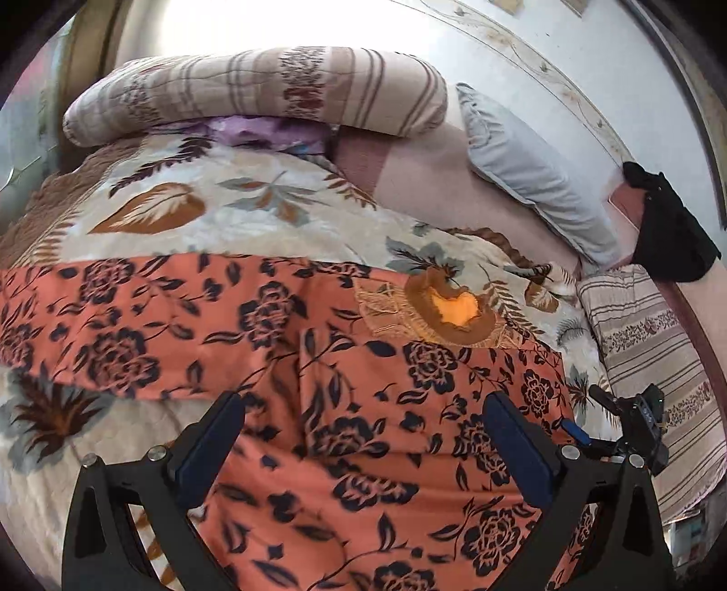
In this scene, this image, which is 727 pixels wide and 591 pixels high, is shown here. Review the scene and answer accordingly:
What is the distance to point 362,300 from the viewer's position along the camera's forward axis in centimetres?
31.6

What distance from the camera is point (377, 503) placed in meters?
0.17

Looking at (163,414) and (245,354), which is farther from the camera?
(245,354)

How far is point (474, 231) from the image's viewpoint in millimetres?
551

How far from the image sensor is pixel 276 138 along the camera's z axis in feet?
1.24

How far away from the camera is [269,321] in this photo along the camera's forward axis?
0.775 ft

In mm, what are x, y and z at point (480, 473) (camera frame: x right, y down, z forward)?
(120, 162, 230)

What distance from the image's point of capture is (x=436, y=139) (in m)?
0.47

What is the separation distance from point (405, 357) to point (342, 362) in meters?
0.07

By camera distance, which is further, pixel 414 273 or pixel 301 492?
pixel 414 273

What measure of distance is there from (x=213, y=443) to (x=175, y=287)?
20.7cm

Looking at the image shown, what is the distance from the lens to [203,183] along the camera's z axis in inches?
13.20

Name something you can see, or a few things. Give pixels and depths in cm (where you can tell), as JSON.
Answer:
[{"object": "striped pillow", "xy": [650, 355]}, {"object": "black cloth", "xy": [668, 227]}, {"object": "grey pillow", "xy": [532, 168], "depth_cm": 41.4}, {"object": "leaf-patterned blanket", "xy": [217, 200], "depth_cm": 32.6}, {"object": "rolled striped quilt", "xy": [254, 91], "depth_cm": 28.4}]

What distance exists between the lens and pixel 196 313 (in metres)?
0.22

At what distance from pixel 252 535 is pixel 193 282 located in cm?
22.3

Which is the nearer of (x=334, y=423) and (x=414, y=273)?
(x=334, y=423)

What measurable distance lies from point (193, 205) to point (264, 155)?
175 mm

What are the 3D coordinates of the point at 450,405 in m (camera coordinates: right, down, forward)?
(0.090, 0.095, 0.264)
